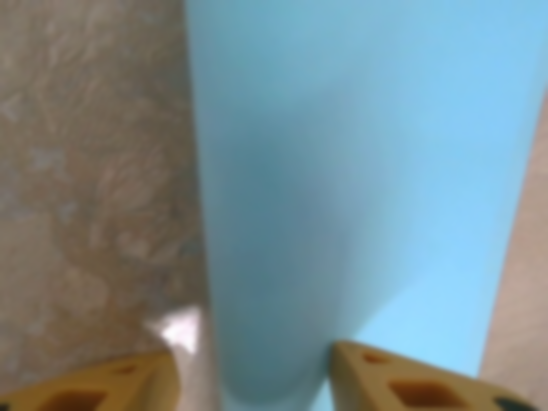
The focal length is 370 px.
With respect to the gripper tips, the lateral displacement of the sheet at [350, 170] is 0.023 metres to the right.
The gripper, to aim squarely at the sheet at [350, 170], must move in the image up.
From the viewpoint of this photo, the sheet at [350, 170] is 0.082 metres away.
